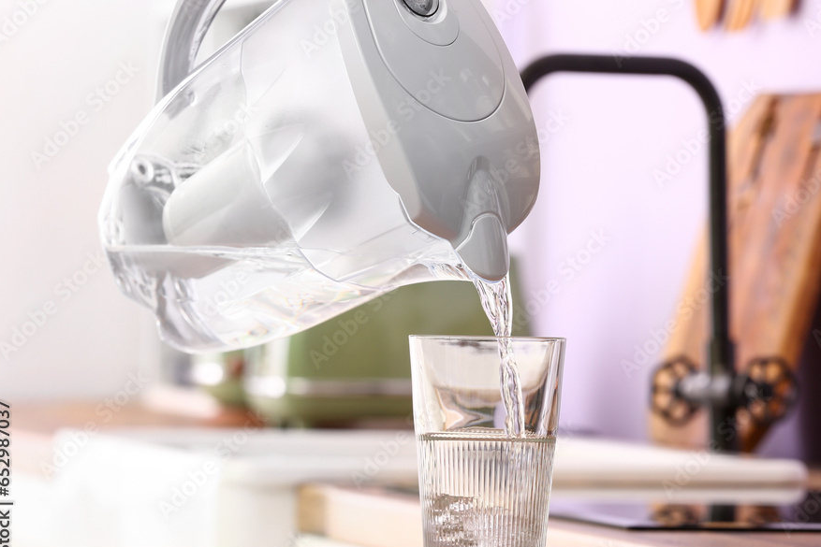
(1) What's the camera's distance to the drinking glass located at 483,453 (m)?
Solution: 0.926
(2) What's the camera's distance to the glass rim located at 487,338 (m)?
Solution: 0.935
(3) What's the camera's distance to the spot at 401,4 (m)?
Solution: 0.905
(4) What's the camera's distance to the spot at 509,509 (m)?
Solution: 0.927
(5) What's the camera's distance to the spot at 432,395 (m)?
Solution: 0.942
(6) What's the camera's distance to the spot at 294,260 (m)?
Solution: 0.946
